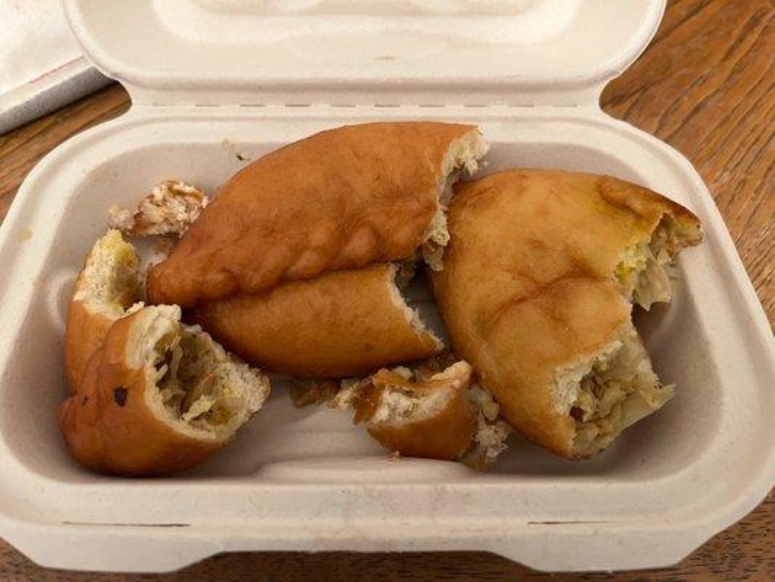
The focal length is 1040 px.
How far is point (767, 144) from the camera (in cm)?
36.9
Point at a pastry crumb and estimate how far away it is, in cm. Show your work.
Position in the image: (160, 211)
Opposite edges: (111, 226), (207, 197)
Apparent size = √((207 - 111)² + (226 - 197)²) = 100 px
Actual size ≈ 3.0 cm
Depth = focal length × actual size / apparent size = 1040 × 3.0 / 100 = 31.2 cm
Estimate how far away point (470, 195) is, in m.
0.299
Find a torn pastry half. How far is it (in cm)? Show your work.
Position in the image: (323, 210)
Opposite edges: (149, 280), (486, 146)
Apparent size = √((486 - 149)² + (280 - 146)²) = 363 px
Actual size ≈ 9.9 cm
Depth = focal length × actual size / apparent size = 1040 × 9.9 / 363 = 28.4 cm
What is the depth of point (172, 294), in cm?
28.4
